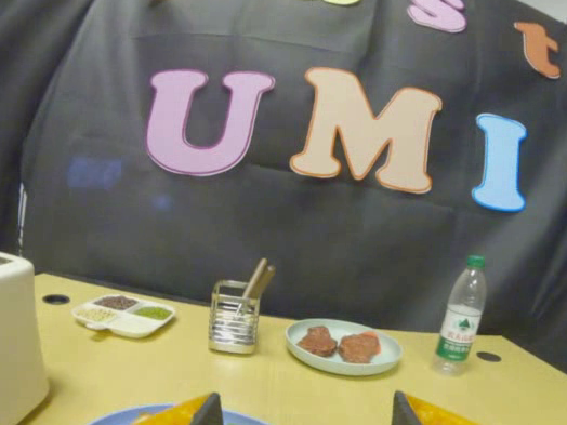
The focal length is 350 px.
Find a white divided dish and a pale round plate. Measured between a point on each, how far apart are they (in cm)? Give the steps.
White divided dish: at (102, 318), depth: about 50.4 cm
Pale round plate: at (377, 370), depth: about 52.0 cm
Gap in the image plane: about 45.8 cm
Depth gap = 52.0 - 50.4 = 1.6 cm
Total distance = sqrt(gap in the image plane^2 + depth gap^2) = sqrt(45.8^2 + 1.6^2) = 45.8 cm
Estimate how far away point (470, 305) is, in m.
0.555
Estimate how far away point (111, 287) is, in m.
0.789
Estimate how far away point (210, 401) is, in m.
0.133
